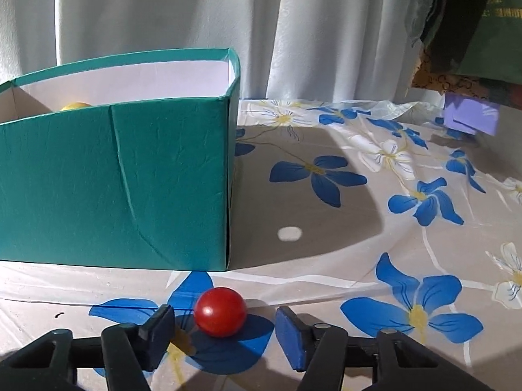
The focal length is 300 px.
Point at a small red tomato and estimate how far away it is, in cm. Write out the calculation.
Location: (220, 308)
Edges: (193, 312), (246, 312)
Span in the image = 246 - 193 = 53 px
True span ~ 2.8 cm
Distance from the camera = focal length * true span / span in the image = 300 * 2.8 / 53 = 15.8 cm
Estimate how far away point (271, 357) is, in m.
0.15
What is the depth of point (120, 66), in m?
0.28
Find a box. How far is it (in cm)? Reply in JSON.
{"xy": [121, 182], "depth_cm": 14.8}
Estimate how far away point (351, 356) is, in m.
0.08
